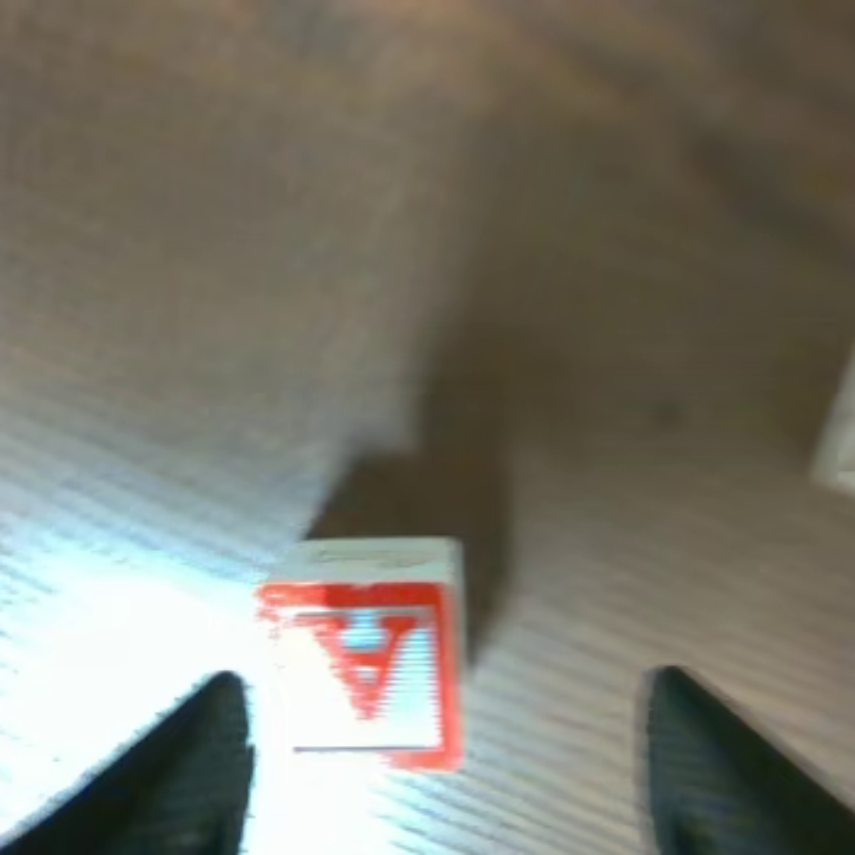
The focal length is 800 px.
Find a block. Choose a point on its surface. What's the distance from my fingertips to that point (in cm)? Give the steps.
Where the fingertips would meet: at (435, 731), depth ≈ 9.5 cm
Block: at (359, 598), depth ≈ 11.8 cm
Ahead = object depth - fingertip depth = 11.8 - 9.5 = 2.3 cm
Right of the fingertips ≈ -1.1 cm
Down from the fingertips ≈ -1.1 cm
Straight-line distance = √(ahead² + right² + down²) = √(2.3² + (-1.1)² + (-1.1)²) = 2.8 cm
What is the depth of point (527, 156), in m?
0.142
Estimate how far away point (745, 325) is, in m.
0.142
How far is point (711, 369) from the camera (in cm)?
14.3
